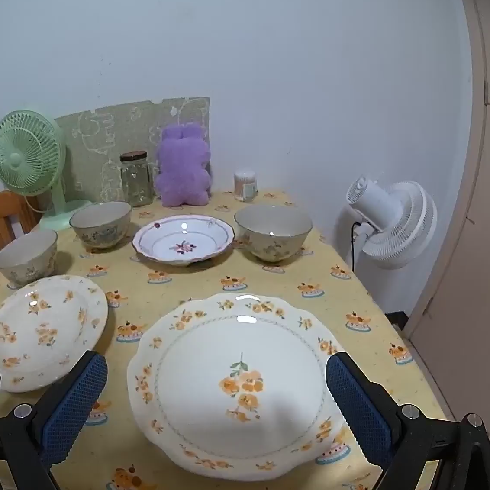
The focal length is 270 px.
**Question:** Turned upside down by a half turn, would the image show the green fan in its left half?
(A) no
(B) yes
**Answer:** A

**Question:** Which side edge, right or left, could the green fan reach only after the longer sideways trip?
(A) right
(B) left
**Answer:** A

